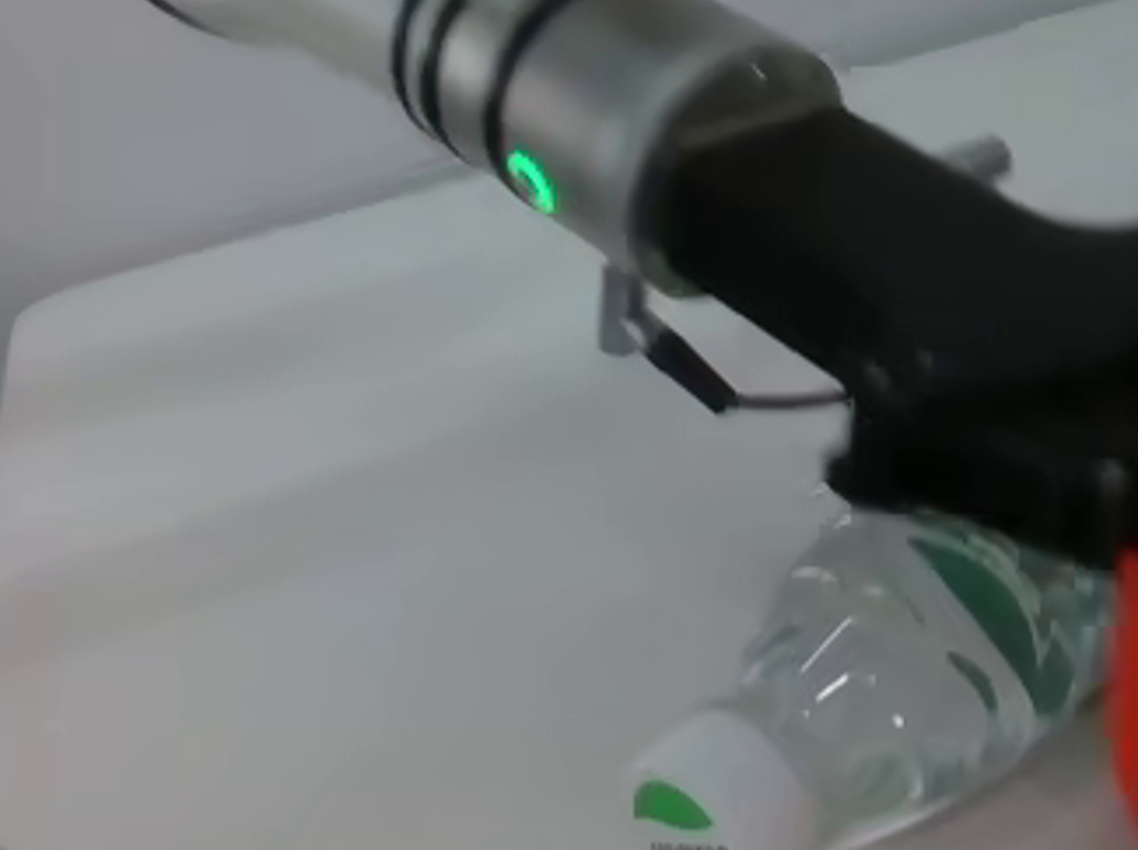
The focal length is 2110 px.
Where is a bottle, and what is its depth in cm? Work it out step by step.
Position in the image: (926, 648)
Edges: (768, 619), (951, 802)
Apparent size = √((951 − 768)² + (802 − 619)²) = 259 px
True size ≈ 4.9 cm
Distance = focal length × true size ÷ apparent size = 2110 × 4.9 ÷ 259 = 39.9 cm
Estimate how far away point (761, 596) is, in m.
0.517
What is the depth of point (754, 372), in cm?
64.8
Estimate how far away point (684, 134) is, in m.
0.413
